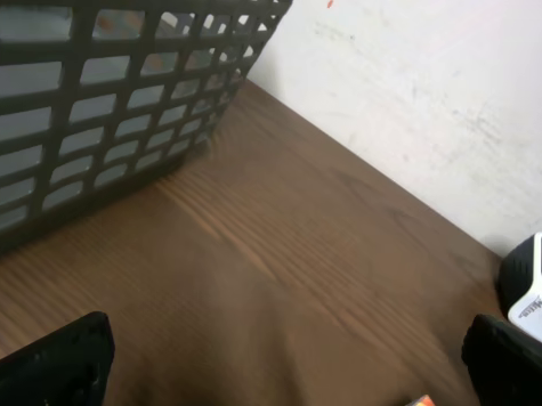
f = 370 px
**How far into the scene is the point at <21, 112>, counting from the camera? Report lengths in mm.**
about 153 mm

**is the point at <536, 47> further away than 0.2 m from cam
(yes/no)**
yes

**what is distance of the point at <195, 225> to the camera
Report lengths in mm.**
about 327 mm

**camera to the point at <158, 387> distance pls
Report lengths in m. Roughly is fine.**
about 0.22 m

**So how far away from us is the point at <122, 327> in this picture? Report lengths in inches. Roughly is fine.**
about 9 in

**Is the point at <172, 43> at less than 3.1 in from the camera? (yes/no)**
no

